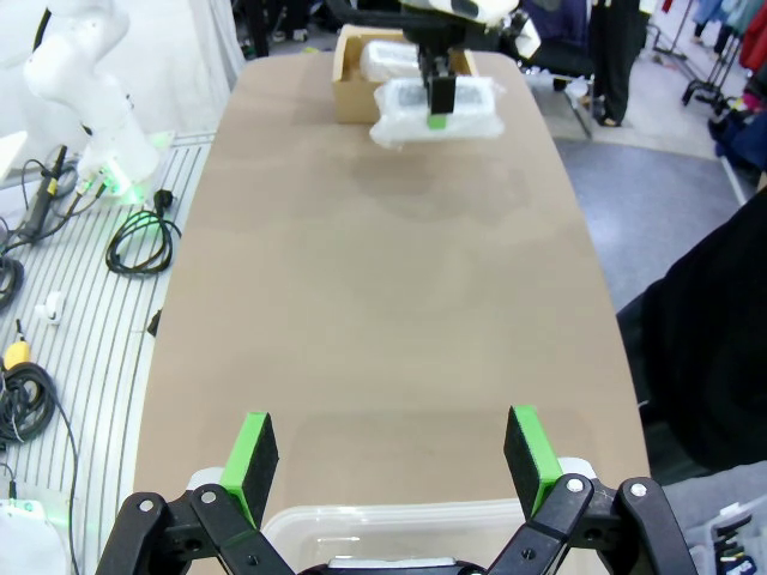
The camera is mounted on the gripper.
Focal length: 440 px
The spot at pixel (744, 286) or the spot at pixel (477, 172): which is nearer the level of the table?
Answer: the spot at pixel (477, 172)
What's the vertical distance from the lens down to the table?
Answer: ~0.463 meters
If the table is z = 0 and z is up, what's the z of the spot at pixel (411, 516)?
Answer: ~0.091 meters
